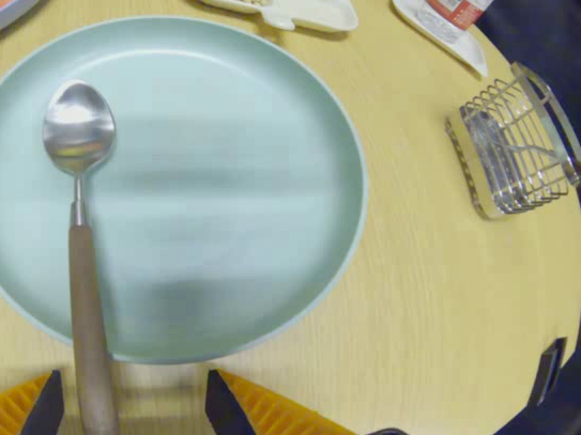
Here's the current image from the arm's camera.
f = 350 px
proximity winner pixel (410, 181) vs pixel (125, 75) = Pixel (125, 75)
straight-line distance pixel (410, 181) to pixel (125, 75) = 20.5cm
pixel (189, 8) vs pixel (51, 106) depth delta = 8.1cm
